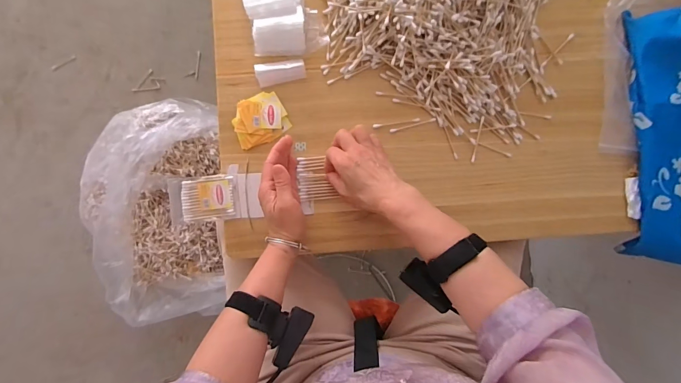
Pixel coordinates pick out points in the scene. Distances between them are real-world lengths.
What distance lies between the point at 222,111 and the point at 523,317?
42.8 centimetres

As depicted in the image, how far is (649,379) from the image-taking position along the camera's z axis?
607mm

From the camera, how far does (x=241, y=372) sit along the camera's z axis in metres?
0.347

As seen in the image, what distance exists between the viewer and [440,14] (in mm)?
446

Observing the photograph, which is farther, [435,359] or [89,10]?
[89,10]

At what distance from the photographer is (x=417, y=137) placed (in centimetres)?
49.1

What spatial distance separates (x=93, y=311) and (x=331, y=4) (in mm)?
1016

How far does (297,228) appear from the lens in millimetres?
415

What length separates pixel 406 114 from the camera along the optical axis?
0.488 m

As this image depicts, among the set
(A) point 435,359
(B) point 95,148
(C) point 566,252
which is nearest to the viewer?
(A) point 435,359

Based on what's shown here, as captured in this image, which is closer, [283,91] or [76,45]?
[283,91]

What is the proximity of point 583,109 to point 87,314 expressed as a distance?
1.234m

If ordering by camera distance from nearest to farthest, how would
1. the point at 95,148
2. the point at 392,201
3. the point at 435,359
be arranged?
the point at 392,201 < the point at 435,359 < the point at 95,148

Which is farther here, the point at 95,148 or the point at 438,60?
the point at 95,148

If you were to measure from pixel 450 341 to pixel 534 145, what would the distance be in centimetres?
29.8

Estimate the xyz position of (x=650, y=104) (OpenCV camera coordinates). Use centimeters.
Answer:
(41.9, -11.8, 46.4)

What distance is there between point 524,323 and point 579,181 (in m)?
0.275

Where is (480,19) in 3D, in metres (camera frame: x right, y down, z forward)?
(0.191, -0.235, 0.469)

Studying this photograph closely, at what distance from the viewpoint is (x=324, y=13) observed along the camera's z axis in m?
0.479

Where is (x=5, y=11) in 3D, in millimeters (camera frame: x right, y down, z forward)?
(-881, -473, 902)

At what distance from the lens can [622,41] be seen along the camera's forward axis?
489 millimetres

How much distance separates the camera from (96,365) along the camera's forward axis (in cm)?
95.1

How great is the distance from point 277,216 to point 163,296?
55.5 cm
